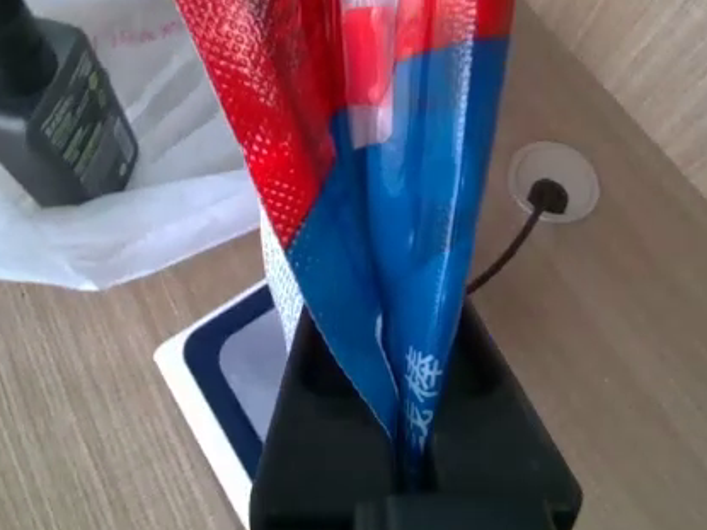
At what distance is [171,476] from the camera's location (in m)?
0.272

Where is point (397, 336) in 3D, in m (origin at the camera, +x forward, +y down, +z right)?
(0.083, 0.010, 0.007)

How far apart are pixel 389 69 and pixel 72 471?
0.272 metres

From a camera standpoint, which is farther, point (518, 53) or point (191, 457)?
point (518, 53)

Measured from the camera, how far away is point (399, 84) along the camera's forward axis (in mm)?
74

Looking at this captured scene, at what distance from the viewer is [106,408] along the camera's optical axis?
28.1 cm

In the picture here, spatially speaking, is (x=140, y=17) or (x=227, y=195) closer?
(x=227, y=195)

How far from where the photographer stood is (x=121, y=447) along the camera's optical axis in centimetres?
27.5

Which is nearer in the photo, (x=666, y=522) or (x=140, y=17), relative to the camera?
(x=666, y=522)

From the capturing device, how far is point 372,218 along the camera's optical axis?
0.268 feet

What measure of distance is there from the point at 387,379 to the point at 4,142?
0.248m

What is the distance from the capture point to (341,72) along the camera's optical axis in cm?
7.8

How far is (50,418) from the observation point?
10.85 inches

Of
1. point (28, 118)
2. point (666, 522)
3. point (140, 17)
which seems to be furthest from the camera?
point (140, 17)

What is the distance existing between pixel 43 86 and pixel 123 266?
0.297 feet

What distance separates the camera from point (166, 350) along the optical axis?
0.268 meters

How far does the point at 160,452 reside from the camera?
0.276 m

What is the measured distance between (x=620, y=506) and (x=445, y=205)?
28.7 cm

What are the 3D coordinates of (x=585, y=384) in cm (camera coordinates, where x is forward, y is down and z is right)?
(31.8, 6.6, 12.9)

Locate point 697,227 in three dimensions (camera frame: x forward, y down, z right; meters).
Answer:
(0.356, -0.024, 0.214)

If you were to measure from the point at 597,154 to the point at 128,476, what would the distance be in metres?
0.341

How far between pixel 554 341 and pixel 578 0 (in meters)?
0.213

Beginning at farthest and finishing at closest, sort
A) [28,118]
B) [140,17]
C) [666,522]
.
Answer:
[140,17] > [666,522] > [28,118]
